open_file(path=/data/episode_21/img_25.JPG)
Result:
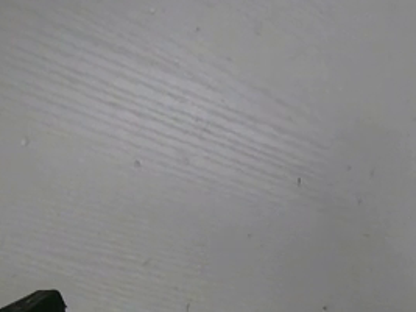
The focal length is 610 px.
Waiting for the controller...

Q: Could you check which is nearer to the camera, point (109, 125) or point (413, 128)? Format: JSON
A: {"estimate": "point (109, 125)"}
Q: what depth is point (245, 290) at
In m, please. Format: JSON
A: {"estimate_m": 0.308}
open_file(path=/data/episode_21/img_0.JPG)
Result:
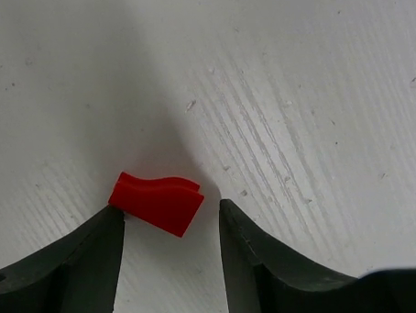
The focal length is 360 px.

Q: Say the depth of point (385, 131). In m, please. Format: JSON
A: {"estimate_m": 0.158}
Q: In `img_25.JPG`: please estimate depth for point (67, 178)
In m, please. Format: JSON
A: {"estimate_m": 0.268}
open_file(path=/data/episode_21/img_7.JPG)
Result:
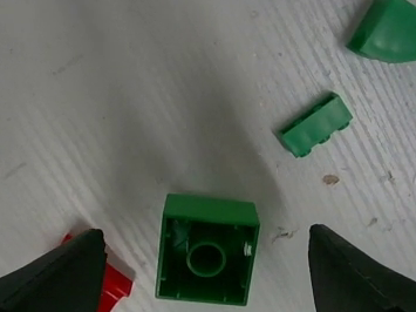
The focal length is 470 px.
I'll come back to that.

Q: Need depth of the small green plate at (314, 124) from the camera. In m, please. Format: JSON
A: {"estimate_m": 0.157}
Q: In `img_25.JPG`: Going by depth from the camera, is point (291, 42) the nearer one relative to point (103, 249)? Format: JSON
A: {"estimate": false}
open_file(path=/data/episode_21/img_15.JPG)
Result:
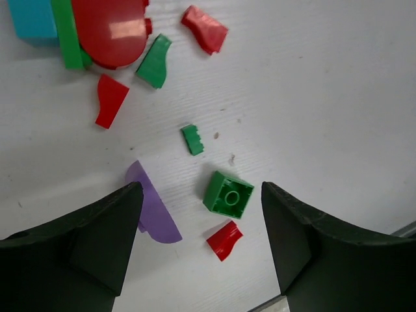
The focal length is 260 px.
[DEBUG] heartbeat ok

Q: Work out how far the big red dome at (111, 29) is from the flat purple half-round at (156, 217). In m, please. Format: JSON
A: {"estimate_m": 0.125}
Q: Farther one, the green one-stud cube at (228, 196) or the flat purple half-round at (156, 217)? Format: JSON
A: {"estimate": "green one-stud cube"}
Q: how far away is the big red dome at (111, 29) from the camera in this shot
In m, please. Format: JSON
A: {"estimate_m": 0.145}
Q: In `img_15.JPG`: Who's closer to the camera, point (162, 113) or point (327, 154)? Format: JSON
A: {"estimate": "point (162, 113)"}
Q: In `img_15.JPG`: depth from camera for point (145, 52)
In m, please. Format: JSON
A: {"estimate_m": 0.181}
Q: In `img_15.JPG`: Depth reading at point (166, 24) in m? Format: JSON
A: {"estimate_m": 0.183}
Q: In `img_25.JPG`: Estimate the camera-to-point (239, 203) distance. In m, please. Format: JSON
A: {"estimate_m": 0.306}
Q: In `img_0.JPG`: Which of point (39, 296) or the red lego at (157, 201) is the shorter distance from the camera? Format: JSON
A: {"estimate": "point (39, 296)"}
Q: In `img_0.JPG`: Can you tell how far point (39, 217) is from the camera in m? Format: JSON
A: {"estimate_m": 0.145}
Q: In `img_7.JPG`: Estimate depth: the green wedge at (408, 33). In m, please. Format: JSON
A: {"estimate_m": 0.141}
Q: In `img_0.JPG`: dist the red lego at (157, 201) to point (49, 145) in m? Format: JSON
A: {"estimate_m": 0.049}
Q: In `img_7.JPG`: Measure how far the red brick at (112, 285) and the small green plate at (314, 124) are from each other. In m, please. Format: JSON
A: {"estimate_m": 0.095}
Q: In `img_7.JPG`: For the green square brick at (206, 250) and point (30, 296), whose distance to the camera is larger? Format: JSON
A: {"estimate": "green square brick at (206, 250)"}
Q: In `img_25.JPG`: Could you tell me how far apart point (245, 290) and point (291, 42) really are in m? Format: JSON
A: {"estimate_m": 0.129}
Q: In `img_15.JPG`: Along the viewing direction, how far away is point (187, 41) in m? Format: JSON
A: {"estimate_m": 0.192}
